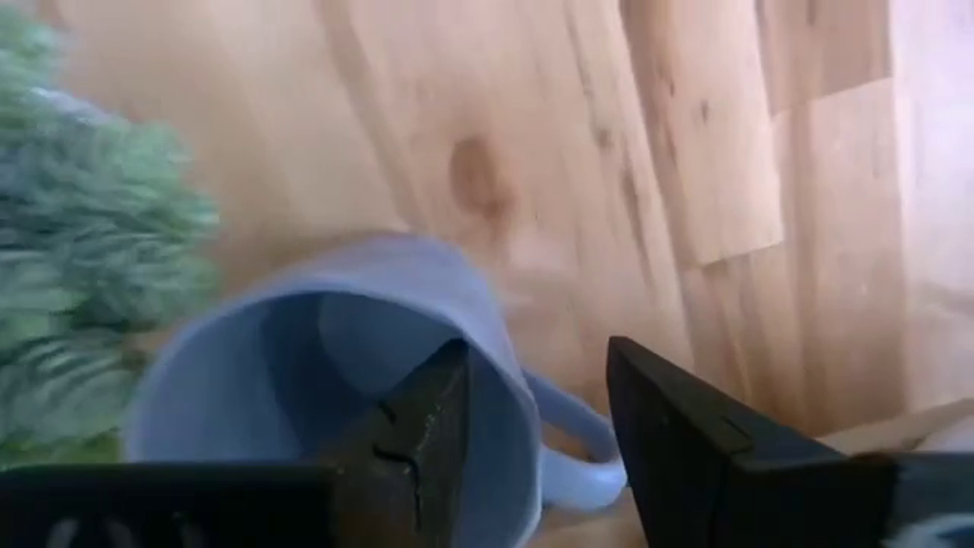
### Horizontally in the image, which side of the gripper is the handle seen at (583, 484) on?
right

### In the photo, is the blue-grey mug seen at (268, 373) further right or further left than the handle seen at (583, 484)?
left

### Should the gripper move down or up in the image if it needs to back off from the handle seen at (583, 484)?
up

